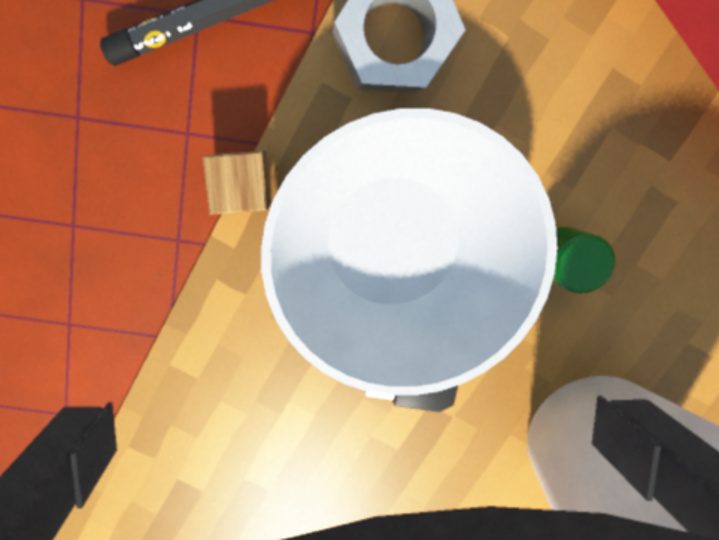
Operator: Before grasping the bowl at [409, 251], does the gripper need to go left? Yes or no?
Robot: no
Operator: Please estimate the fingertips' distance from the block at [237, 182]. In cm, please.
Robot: 10.5
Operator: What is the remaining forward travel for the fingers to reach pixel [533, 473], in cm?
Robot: 11.0
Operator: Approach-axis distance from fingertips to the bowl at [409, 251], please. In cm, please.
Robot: 10.6
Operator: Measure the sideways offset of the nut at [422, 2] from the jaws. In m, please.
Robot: right: 0.031
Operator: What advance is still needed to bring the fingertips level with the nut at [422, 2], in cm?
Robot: 9.5
